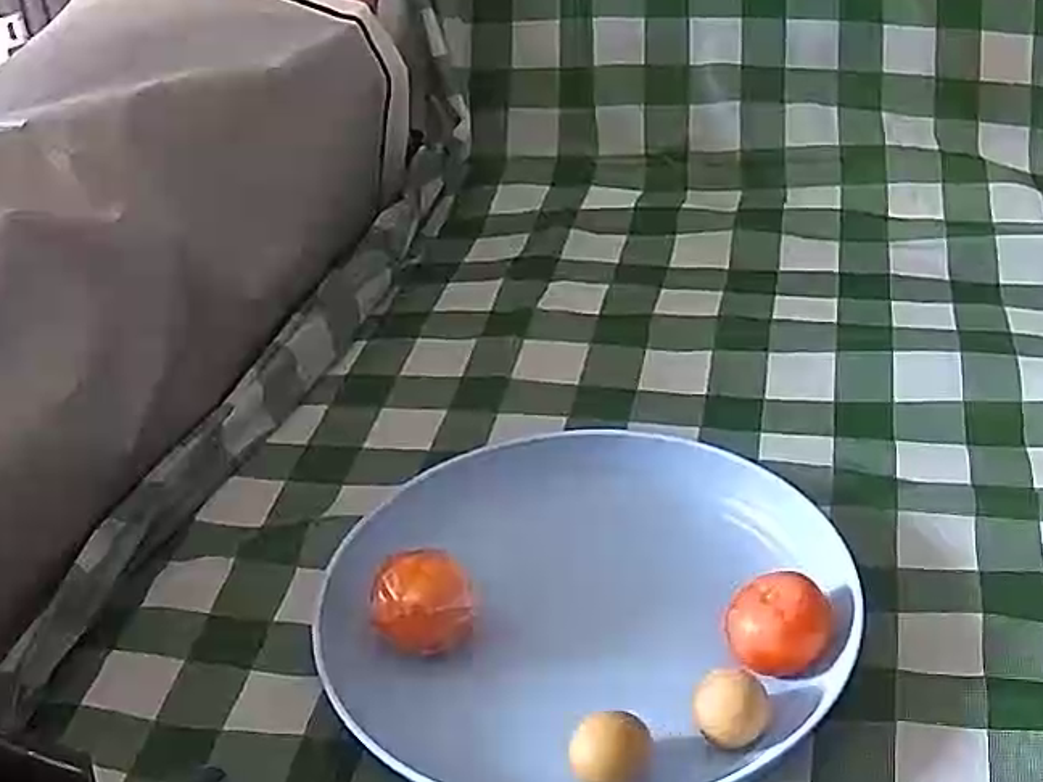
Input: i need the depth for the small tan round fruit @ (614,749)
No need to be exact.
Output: About 0.38 meters
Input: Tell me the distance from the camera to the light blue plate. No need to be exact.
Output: About 0.48 meters
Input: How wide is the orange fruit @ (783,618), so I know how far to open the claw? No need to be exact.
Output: About 0.04 meters
